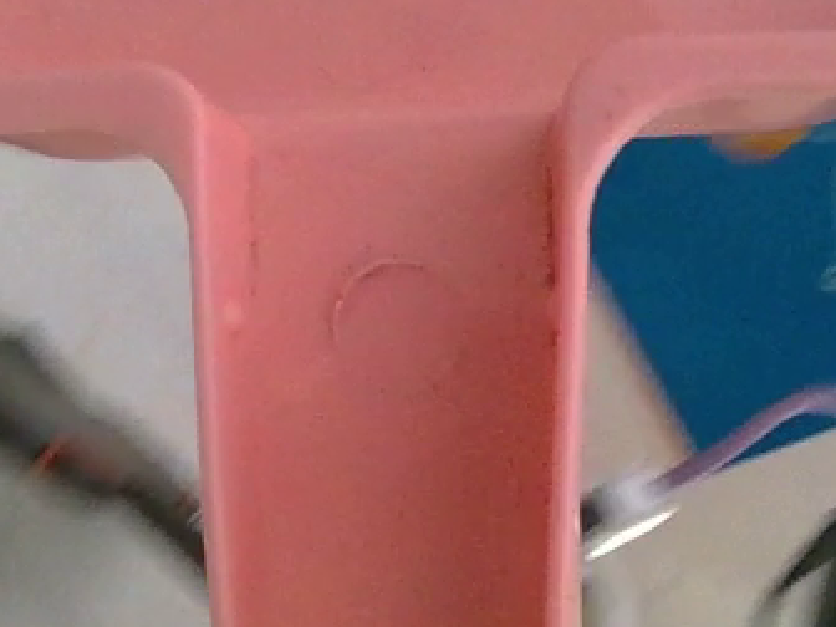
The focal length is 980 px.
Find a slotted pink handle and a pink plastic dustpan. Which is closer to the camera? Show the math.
Slotted pink handle: pixel (389, 269), depth ≈ 7.1 cm
Pink plastic dustpan: pixel (384, 21), depth ≈ 10.1 cm
Compare the depths: 7.1 < 10.1
Answer: slotted pink handle
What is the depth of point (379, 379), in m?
0.071
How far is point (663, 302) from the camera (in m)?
0.595
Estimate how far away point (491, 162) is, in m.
0.070
